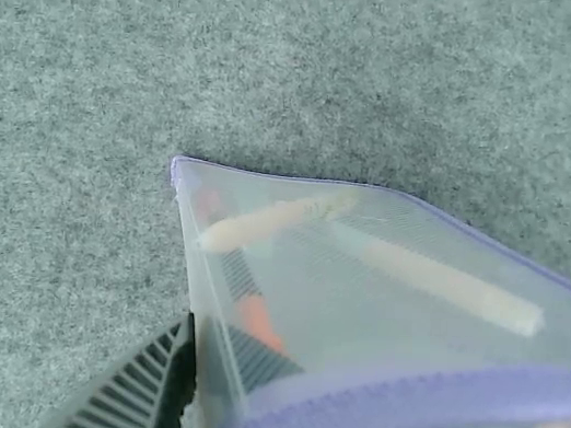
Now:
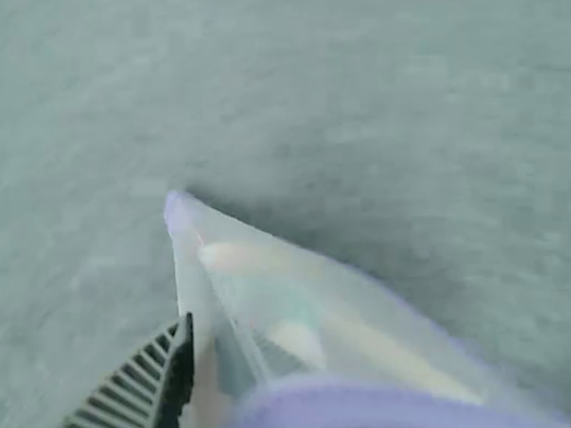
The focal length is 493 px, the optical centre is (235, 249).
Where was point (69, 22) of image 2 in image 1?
out of view
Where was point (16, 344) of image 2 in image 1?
[118, 163]
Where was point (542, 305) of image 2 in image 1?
out of view
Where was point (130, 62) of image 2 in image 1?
out of view
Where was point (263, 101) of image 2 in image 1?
out of view
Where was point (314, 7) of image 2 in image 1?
out of view
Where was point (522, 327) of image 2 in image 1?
out of view
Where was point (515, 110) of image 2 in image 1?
out of view
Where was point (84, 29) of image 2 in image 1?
out of view
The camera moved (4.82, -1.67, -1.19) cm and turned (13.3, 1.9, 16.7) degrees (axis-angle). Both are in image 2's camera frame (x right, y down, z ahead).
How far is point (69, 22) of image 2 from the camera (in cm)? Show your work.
Match in image 1: out of view, so can't triangulate
Depth ≈ 34.2 cm
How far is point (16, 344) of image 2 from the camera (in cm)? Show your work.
Match in image 1: (118, 163)
Lens distortion: small
Without the rotation = (118, 163) rotated by (-13.3, -1.9, -16.7) degrees = (98, 316)
Shift in x = 98 - 16 = 82 px
Pixels from centre = 98 - 235 = -137 px
Depth = (focal length · move right - pixels from centre · move ahead) / shift = (493 · 4.82 - (-137) · (-1.19)) / 82 = (2376.26 - 163.03) / 82 = 2213.23 / 82 = 27.0 cm
